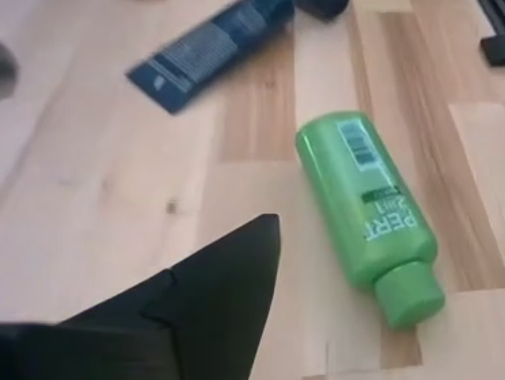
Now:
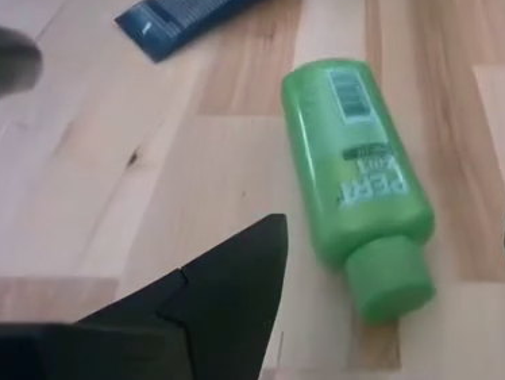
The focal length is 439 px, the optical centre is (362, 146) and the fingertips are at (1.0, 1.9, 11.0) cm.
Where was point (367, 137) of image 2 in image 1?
[379, 181]
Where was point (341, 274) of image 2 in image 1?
[371, 296]
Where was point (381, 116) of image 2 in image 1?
[383, 159]
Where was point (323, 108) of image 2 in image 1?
[339, 158]
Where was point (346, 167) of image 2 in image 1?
[366, 208]
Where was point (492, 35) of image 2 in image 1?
[461, 76]
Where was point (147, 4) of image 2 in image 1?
[156, 60]
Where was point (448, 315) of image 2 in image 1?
[453, 320]
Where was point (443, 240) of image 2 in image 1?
[443, 258]
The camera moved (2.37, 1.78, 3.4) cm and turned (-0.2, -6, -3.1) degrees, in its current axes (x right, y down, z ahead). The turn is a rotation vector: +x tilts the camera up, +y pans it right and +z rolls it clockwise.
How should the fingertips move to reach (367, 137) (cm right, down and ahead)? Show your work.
Match in image 1: (379, 181)
Lens distortion: small
Corrected for the turn = (379, 181) rotated by (0.2, 6, 3.1) degrees = (423, 182)
Parallax in x = 423 - 367 = 56 px
Pixels from centre = 423 - 362 = 61 px
Depth = (focal length · move right - pixels from centre · move ahead) / parallax = (439 · 2.37 - 61 · 3.4) / 56 = (1040.43 - 207.4) / 56 = 833.03 / 56 = 14.9 cm
Right of the camera = (x - centre x) · depth / focal length = (367 - 362) · 14.9 / 439 = 0.2 cm
Down from the camera = (y - centre y) · depth / focal length = (137 - 146) · 14.9 / 439 = -0.3 cm
From the fingertips = (right, down, depth) - fingertips = (0.2, -0.3, 14.9) - (1.0, 1.9, 11.0) = (-0.8, -2.2, 3.9) cm
Would closing now pinch that exact spot? no
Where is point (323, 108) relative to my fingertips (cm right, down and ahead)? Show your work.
Match in image 1: (339, 158)
Lens distortion: small
Corrected for the turn = (339, 158) rotated by (0.2, 6, 3.1) degrees = (384, 156)
Parallax in x = 384 - 323 = 61 px
Pixels from centre = 384 - 362 = 22 px
Depth = (focal length · move right - pixels from centre · move ahead) / parallax = (439 · 2.37 - 22 · 3.4) / 61 = (1040.43 - 74.8) / 61 = 965.63 / 61 = 15.8 cm
Right of the camera = (x - centre x) · depth / focal length = (323 - 362) · 15.8 / 439 = -1.4 cm
Down from the camera = (y - centre y) · depth / focal length = (108 - 146) · 15.8 / 439 = -1.4 cm
From the fingertips = (right, down, depth) - fingertips = (-1.4, -1.4, 15.8) - (1.0, 1.9, 11.0) = (-2.4, -3.3, 4.8) cm
Would closing now pinch that exact spot? no
